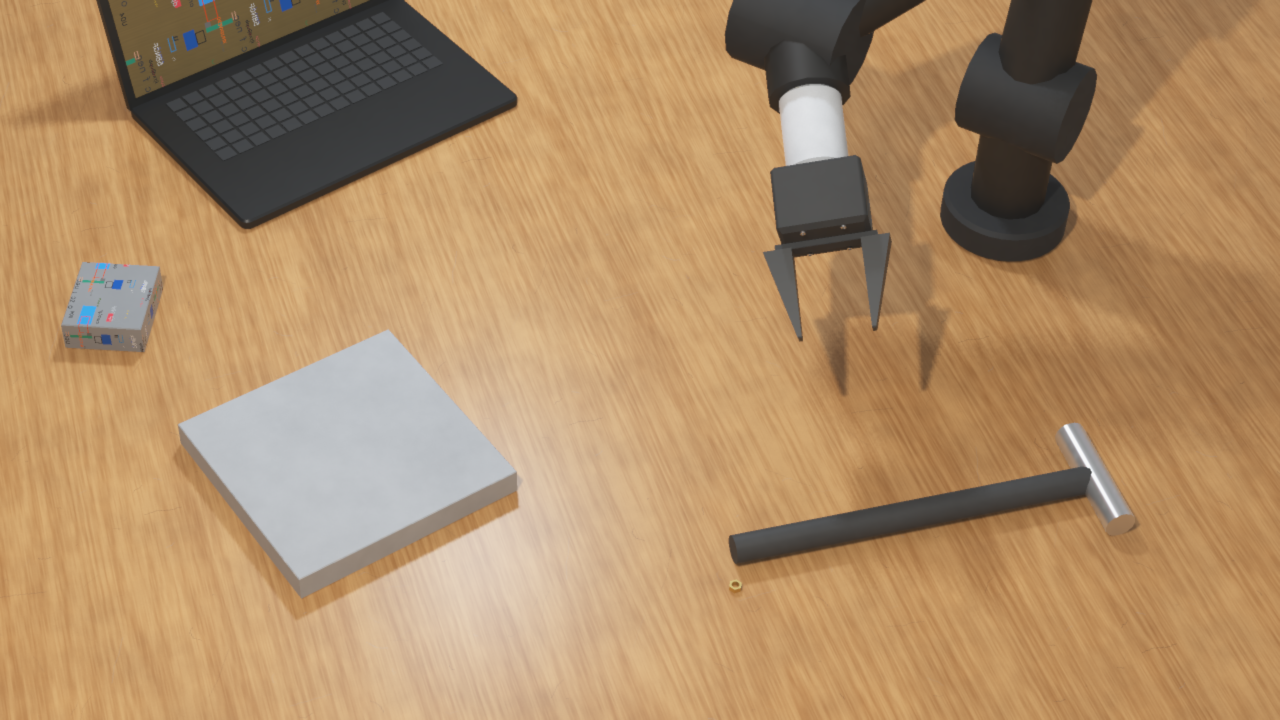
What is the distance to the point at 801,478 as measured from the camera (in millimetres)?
1977

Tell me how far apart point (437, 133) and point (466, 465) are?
1.524 ft

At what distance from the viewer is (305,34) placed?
93.87 inches

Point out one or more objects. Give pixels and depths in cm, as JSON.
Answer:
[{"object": "laptop", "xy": [292, 92], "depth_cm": 231.6}]

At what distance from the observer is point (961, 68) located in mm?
2399

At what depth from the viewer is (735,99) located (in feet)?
7.71

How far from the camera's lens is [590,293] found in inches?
84.06

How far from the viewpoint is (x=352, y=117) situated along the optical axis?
90.18 inches

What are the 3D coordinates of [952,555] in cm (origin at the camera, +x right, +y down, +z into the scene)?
(26.4, 16.5, 192.0)

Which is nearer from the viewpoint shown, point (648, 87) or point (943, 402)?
point (943, 402)

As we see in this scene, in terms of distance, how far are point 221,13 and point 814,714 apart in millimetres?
991

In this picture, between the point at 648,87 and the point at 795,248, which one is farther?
the point at 648,87

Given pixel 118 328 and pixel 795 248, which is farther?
pixel 118 328

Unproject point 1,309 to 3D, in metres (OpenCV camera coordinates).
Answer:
(-0.588, -0.047, 2.095)

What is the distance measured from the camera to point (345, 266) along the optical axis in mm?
2151

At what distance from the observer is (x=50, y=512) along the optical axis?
192.3 cm

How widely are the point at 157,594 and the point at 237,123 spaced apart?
0.59m

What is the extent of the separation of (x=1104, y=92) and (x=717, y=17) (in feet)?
1.37
